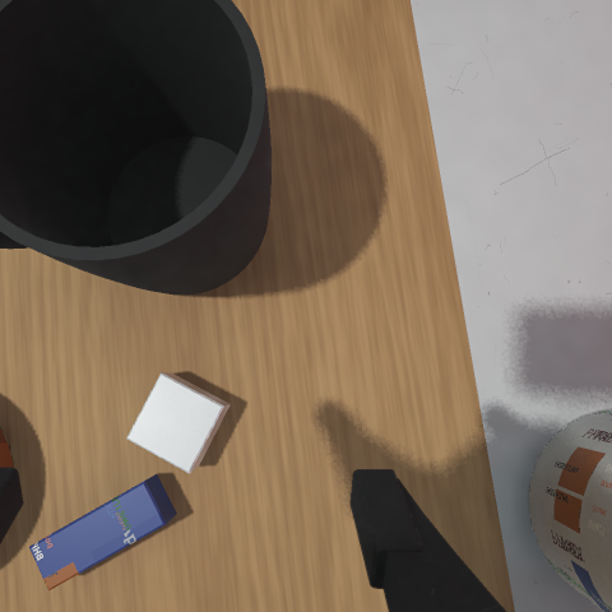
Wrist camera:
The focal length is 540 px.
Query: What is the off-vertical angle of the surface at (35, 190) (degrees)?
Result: 3
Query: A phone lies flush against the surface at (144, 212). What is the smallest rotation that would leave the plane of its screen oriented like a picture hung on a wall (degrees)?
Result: 90
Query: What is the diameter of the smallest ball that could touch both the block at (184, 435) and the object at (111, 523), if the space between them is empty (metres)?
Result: 0.01
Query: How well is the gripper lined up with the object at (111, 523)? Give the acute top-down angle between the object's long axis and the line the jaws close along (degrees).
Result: 30
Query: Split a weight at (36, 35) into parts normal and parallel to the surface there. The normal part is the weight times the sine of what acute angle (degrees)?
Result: 1
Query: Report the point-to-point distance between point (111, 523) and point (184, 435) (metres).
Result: 0.04
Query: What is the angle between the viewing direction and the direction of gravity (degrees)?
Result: 8
